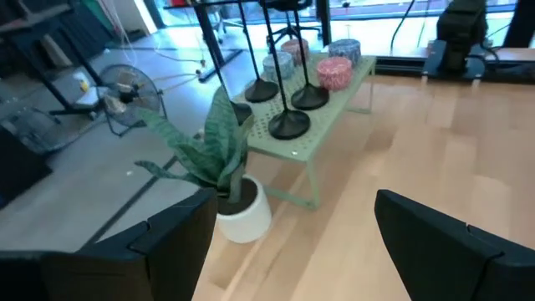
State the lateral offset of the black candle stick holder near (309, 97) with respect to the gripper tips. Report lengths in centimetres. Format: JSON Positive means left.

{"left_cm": -5.7}

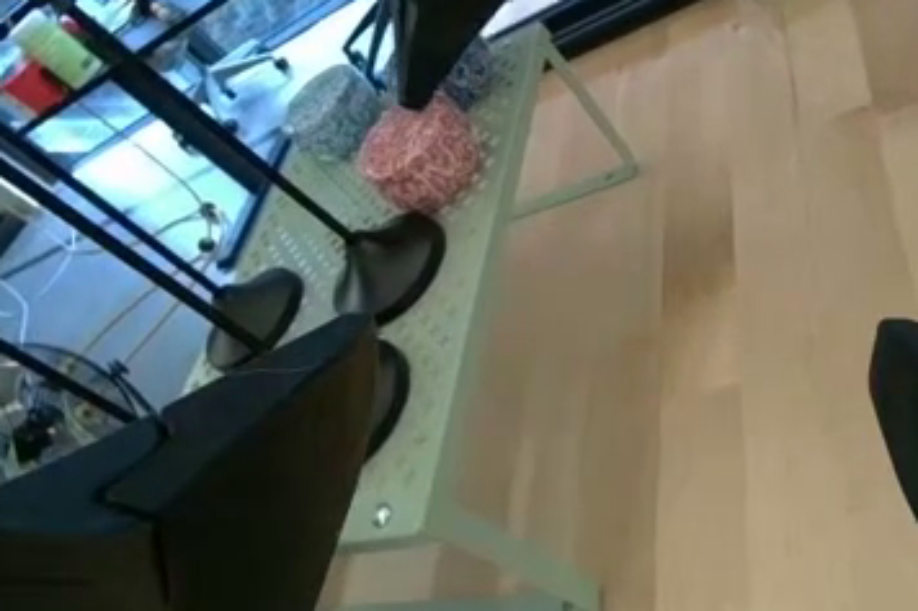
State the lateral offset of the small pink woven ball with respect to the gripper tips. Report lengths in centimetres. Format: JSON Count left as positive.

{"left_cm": 7.4}

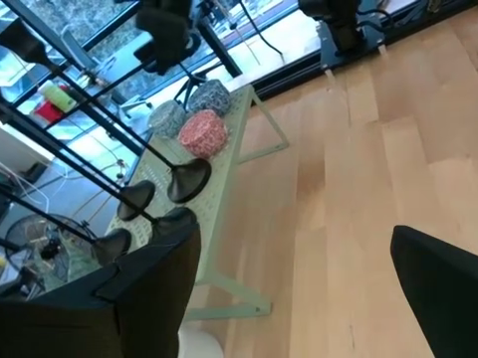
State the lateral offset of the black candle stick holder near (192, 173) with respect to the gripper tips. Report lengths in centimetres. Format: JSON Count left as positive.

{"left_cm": 10.3}

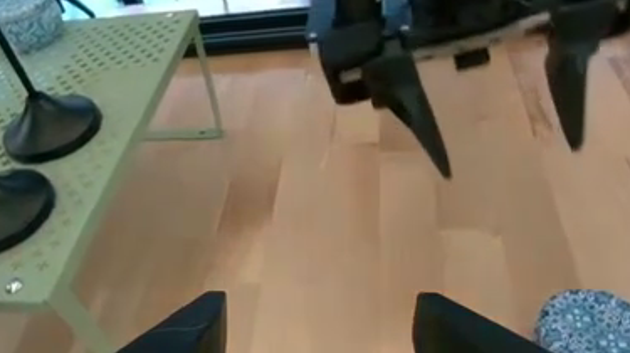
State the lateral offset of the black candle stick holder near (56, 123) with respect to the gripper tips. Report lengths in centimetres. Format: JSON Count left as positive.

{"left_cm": 15.4}

